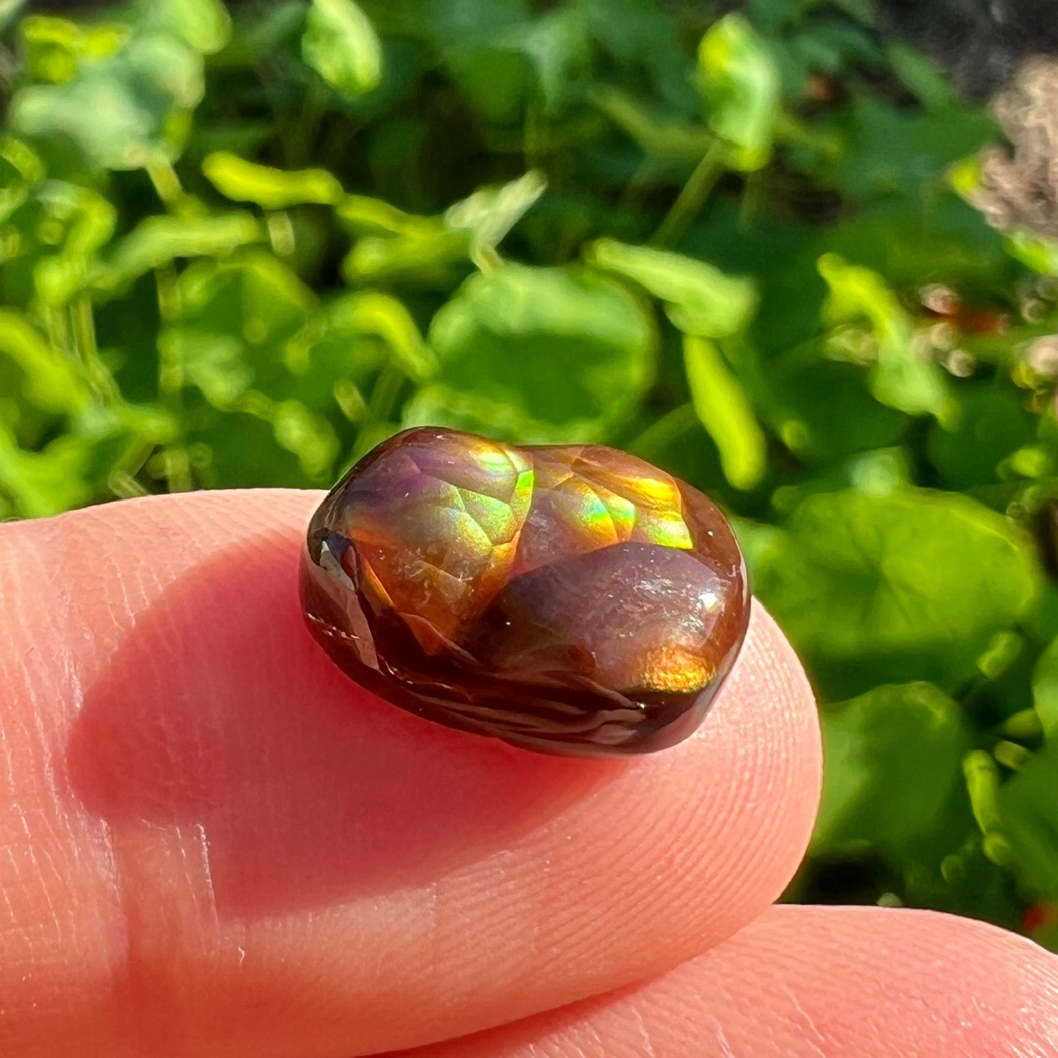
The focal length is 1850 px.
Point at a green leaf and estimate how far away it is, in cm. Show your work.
Position in the image: (897, 583)
Opposite edges: (755, 585), (1039, 581)
Apparent span = √((1039 − 755)² + (585 − 581)²) = 284 px
Physical span ≈ 3.6 cm
Depth = focal length × physical span / apparent span = 1850 × 3.6 / 284 = 23.5 cm
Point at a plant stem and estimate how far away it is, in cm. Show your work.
Position in the image: (692, 196)
Opposite edges: (660, 245), (723, 144)
Apparent span = √((723 − 660)² + (245 − 144)²) = 119 px
Physical span ≈ 1.9 cm
Depth = focal length × physical span / apparent span = 1850 × 1.9 / 119 = 29.5 cm
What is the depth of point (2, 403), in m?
0.254
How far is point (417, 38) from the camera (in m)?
0.298
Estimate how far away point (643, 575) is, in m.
0.176
